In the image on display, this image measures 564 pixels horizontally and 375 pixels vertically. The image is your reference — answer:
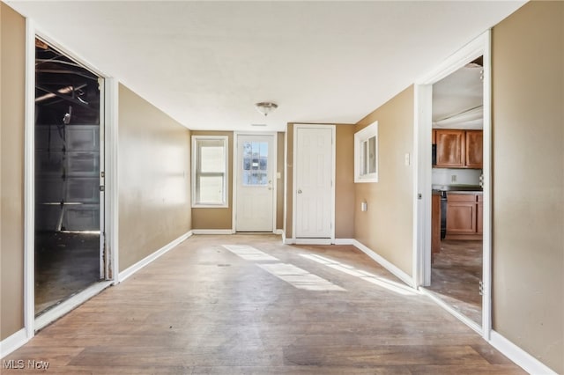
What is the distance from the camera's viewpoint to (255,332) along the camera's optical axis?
1907 millimetres

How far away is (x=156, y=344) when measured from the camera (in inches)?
69.4

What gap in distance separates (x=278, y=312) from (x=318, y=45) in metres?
2.18

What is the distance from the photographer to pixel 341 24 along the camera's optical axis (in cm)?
179

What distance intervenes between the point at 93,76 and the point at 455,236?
6.20 m

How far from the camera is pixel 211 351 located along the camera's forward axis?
169 centimetres

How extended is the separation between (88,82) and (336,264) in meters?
4.13

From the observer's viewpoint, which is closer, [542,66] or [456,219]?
[542,66]

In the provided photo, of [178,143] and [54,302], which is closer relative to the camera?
[54,302]

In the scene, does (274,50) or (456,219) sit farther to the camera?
(456,219)

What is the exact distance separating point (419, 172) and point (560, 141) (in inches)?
53.0

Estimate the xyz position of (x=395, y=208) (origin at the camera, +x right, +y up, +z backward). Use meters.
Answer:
(1.39, -0.25, -3.25)

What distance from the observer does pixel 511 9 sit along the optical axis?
63.6 inches

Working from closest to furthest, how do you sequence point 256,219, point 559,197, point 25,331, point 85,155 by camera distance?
point 559,197 < point 25,331 < point 85,155 < point 256,219

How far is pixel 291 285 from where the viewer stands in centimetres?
279

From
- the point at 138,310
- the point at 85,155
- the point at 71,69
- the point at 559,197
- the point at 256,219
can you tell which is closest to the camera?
the point at 559,197

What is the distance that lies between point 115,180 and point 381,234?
10.9 ft

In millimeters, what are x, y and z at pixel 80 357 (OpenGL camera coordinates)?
(-1242, -1052, -1633)

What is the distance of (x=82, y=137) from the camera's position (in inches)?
184

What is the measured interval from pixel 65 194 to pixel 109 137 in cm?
284

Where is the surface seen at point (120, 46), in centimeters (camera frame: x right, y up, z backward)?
(-130, 113, -212)

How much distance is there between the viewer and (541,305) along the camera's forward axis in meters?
1.48

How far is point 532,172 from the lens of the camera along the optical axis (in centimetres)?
154
